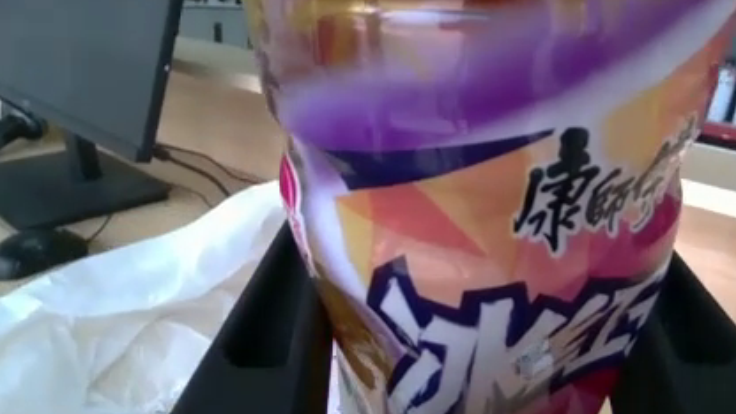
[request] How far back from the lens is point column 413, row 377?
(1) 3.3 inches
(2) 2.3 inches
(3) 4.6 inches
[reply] (1) 3.3 inches
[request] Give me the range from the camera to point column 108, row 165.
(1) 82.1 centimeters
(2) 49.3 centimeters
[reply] (1) 82.1 centimeters
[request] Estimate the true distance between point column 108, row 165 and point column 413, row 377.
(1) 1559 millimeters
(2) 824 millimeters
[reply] (2) 824 millimeters
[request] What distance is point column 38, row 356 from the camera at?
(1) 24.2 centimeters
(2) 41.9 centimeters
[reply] (2) 41.9 centimeters
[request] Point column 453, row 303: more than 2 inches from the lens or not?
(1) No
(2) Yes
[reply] (2) Yes
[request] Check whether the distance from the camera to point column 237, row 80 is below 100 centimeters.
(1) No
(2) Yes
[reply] (2) Yes
